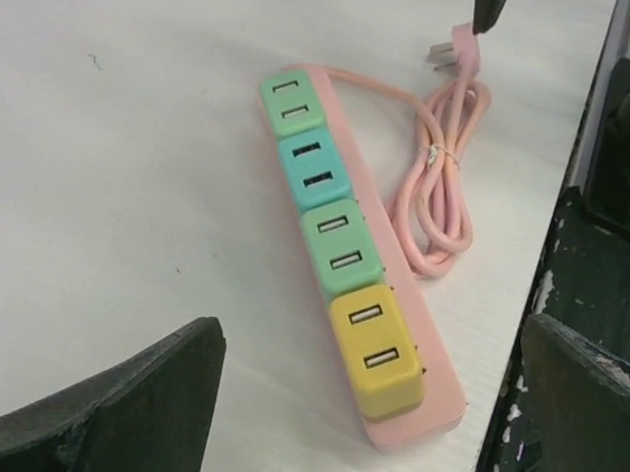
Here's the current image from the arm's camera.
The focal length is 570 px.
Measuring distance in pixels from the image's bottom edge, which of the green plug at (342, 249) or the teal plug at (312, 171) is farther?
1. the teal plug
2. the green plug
1
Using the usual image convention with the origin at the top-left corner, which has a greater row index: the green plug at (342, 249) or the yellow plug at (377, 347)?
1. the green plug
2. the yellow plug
2
